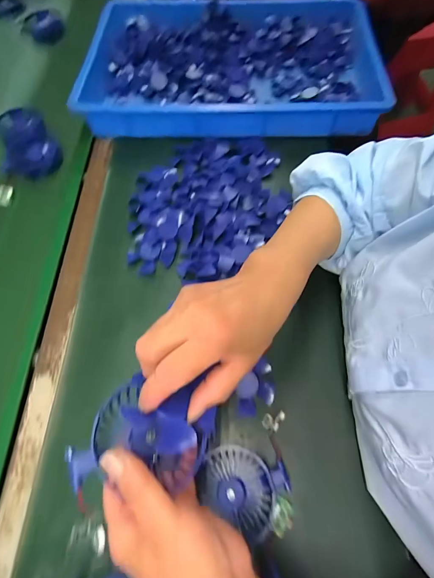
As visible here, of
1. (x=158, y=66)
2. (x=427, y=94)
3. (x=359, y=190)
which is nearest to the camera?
(x=359, y=190)

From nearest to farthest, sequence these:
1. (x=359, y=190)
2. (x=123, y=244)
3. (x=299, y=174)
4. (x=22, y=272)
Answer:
(x=359, y=190) < (x=299, y=174) < (x=123, y=244) < (x=22, y=272)

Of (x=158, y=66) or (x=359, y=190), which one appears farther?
(x=158, y=66)

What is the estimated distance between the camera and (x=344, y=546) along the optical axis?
34.9cm

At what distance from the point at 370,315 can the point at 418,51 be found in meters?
1.26

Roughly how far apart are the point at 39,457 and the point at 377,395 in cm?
37.8

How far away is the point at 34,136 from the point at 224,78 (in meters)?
0.39

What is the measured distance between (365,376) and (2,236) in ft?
1.98

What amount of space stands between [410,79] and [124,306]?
54.74 inches

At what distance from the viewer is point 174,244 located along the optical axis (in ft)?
1.54

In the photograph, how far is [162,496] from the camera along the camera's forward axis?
8.92 inches

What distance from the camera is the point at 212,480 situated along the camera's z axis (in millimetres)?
361

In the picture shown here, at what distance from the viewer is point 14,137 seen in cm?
62.5

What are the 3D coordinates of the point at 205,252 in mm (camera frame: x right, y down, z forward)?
(-17, -54, 472)

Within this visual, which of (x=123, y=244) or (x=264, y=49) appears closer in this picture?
(x=123, y=244)

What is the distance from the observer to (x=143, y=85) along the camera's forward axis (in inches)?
24.58

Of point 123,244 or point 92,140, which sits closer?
point 123,244

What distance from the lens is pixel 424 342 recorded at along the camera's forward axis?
259 mm

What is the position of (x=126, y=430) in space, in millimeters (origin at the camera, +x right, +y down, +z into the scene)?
(-79, 122, 287)

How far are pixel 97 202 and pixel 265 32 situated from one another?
0.51 m

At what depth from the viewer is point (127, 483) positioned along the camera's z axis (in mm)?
227

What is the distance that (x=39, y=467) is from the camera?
38.5 cm

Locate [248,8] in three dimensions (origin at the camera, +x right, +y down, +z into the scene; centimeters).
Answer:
(6.8, -59.8, 65.7)
